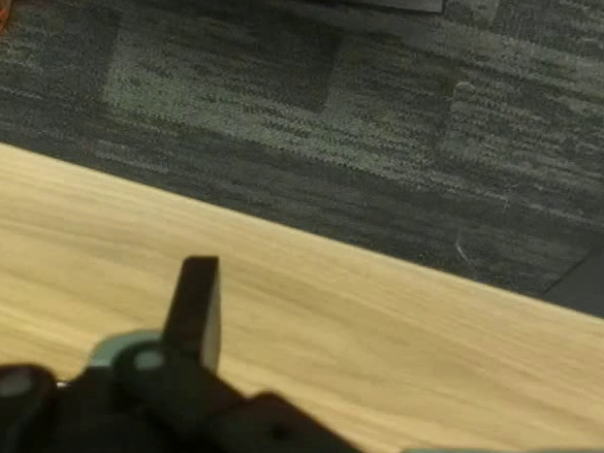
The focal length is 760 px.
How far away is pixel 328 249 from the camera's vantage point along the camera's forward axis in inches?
16.32

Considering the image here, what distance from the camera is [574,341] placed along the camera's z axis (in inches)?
16.83

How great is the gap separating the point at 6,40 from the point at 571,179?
114.1 centimetres

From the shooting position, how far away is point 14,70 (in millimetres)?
1442

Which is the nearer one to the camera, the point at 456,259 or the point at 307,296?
the point at 307,296

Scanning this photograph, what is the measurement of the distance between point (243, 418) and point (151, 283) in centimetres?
32.7

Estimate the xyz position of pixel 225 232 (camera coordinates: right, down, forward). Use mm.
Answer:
(-42, 3, 411)

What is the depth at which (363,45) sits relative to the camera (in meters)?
1.46

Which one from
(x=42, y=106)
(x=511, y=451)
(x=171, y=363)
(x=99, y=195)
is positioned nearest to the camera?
(x=171, y=363)

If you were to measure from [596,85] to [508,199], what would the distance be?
283mm

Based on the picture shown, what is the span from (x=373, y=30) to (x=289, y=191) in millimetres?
355

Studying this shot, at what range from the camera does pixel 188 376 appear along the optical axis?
112 millimetres

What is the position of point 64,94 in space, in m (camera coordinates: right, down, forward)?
(-0.463, -0.258, 1.452)

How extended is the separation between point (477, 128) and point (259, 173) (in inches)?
17.29

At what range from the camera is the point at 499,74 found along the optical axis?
148.1 centimetres

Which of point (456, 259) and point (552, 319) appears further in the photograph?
point (456, 259)

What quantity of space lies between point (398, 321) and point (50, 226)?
0.20m

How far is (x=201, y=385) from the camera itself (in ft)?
0.36

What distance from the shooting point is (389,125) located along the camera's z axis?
1485 millimetres

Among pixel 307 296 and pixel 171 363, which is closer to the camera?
pixel 171 363

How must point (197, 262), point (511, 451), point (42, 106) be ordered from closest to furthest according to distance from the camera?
point (197, 262), point (511, 451), point (42, 106)

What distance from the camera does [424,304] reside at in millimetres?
421

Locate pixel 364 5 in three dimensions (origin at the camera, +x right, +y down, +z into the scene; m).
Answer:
(0.119, -0.420, 1.416)
